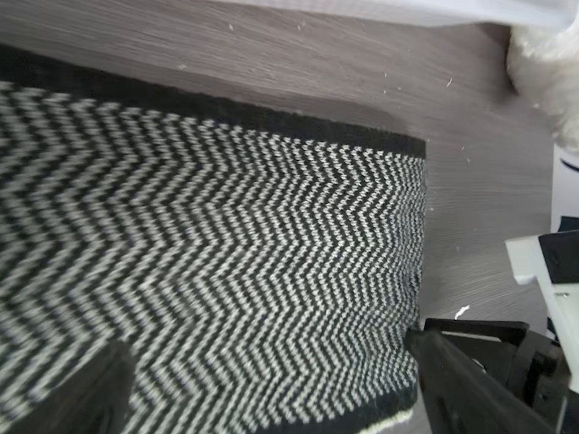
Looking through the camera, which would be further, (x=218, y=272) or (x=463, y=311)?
(x=463, y=311)

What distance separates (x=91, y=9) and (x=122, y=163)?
0.074 m

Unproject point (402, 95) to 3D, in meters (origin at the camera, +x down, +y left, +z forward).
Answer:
(-0.108, -0.106, 0.290)

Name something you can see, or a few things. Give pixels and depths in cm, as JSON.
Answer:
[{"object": "knit", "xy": [157, 230], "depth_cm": 16.8}]

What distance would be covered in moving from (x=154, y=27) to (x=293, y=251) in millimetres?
156

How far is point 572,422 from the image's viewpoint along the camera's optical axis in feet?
0.689

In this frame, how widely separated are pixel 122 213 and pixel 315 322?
0.150 meters

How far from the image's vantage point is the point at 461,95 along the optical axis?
35.3 cm

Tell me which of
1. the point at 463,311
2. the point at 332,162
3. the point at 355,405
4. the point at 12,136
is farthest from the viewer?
the point at 463,311

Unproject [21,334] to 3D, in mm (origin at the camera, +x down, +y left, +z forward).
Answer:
(51, 126, 140)

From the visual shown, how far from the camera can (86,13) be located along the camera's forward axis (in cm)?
13.9

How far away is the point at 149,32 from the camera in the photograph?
15.6 centimetres

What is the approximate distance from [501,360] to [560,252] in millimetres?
77

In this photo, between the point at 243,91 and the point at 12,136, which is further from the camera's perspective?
the point at 243,91

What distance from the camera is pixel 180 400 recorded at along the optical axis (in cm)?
18.5

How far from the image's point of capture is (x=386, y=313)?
10.78 inches

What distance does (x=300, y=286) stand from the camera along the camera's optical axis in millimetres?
224

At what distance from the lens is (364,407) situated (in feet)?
0.866
